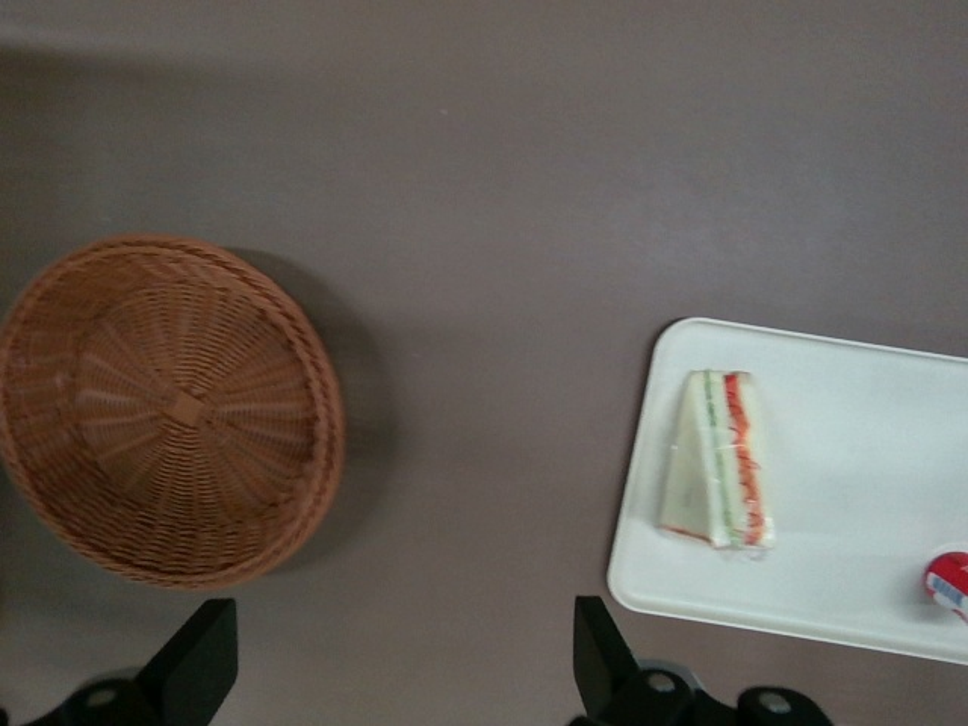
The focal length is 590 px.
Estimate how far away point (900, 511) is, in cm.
49.6
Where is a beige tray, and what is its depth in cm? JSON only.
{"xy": [849, 581], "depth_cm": 50.8}
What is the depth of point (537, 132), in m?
0.469
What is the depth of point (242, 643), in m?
0.549
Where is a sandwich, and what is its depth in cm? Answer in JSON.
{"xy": [717, 481], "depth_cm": 45.0}
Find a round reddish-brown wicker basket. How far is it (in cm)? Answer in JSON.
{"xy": [165, 407], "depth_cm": 50.8}
